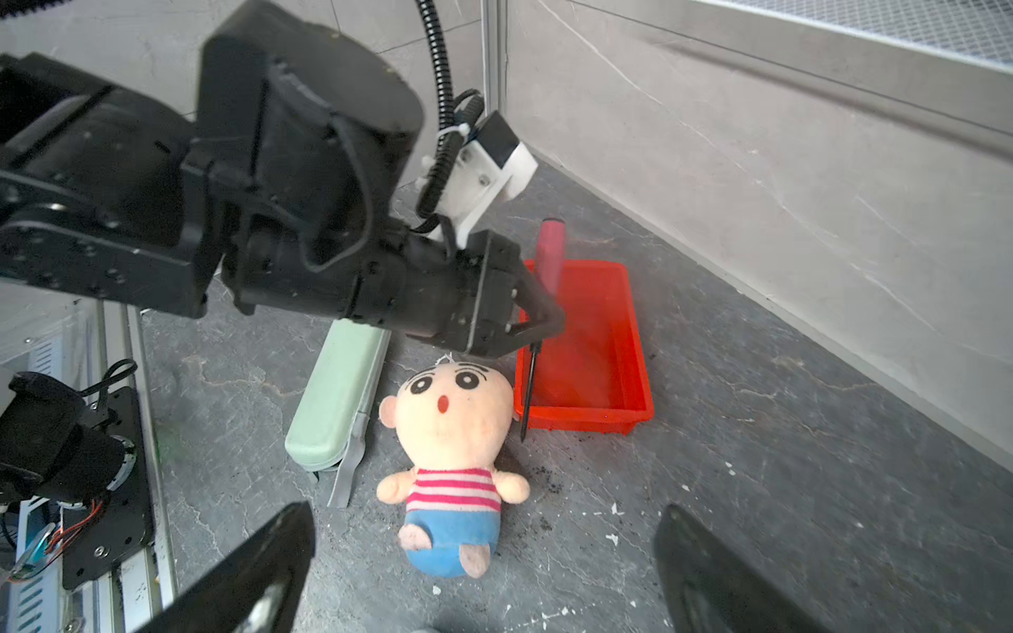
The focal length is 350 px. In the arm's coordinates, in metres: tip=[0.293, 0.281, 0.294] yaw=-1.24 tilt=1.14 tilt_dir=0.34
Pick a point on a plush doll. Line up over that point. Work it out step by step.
Plush doll: at (450, 428)
Where the gripper would land: (491, 586)
Error right in the picture ~ -0.034 m
Error up in the picture ~ 0.104 m
Picture right, in the arm's axes = (cos(yaw), sin(yaw)) = (cos(-1.24), sin(-1.24)) = (0.325, -0.946)
Picture up, in the arm's axes = (-sin(yaw), cos(yaw)) = (0.946, 0.325)
Move = error right * picture right + error up * picture up = -0.034 * (0.325, -0.946) + 0.104 * (0.946, 0.325) = (0.087, 0.066) m
New position = tip + move = (0.293, 0.281) + (0.087, 0.066) = (0.380, 0.347) m
Distance to move = sqrt(0.087**2 + 0.066**2) = 0.109 m
Lined up before the move (within 0.02 m)? 0.109 >= 0.02, so no
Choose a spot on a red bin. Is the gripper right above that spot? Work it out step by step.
Red bin: at (636, 351)
Where the gripper would land: (491, 586)
Error right in the picture ~ 0.158 m
Error up in the picture ~ 0.187 m
Picture right, in the arm's axes = (cos(yaw), sin(yaw)) = (cos(-1.24), sin(-1.24)) = (0.325, -0.946)
Picture up, in the arm's axes = (-sin(yaw), cos(yaw)) = (0.946, 0.325)
Move = error right * picture right + error up * picture up = 0.158 * (0.325, -0.946) + 0.187 * (0.946, 0.325) = (0.228, -0.089) m
New position = tip + move = (0.293, 0.281) + (0.228, -0.089) = (0.521, 0.192) m
Distance to move = sqrt(0.228**2 + (-0.089)**2) = 0.245 m
Lined up (within 0.02 m)? 0.245 >= 0.02, so no
